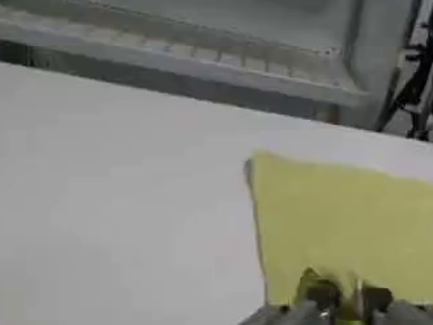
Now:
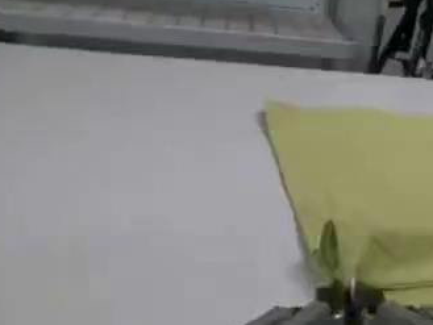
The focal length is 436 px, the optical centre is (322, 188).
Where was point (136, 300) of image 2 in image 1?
out of view
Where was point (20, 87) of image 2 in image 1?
[24, 115]
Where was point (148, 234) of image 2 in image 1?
[135, 307]
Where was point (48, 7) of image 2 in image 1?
[68, 25]
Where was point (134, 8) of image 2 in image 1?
[153, 35]
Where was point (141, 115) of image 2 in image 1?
[145, 159]
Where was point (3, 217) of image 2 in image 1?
out of view
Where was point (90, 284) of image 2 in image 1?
out of view
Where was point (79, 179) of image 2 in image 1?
[70, 231]
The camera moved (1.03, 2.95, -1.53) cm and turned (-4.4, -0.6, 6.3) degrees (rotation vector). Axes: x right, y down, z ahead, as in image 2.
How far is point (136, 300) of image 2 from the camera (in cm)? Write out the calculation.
Same point in image 1: out of view, so can't triangulate
Estimated depth ≈ 21.1 cm
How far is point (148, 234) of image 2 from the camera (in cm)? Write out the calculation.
Same point in image 1: (135, 307)
Lens distortion: small
With the camera's turn undone = (135, 307) rotated by (4.4, 0.6, -6.3) degrees = (156, 290)
Disparity in y = 290 − 234 = 56 px
Pixels from centre = 290 − 188 = 102 px
Depth = (focal length × move down − pixels from centre × move ahead) ÷ disparity = (436 × 2.95 − 102 × (-1.53)) ÷ 56 = (1286.2 − (-156.06)) ÷ 56 = 1442.26 ÷ 56 = 25.8 cm
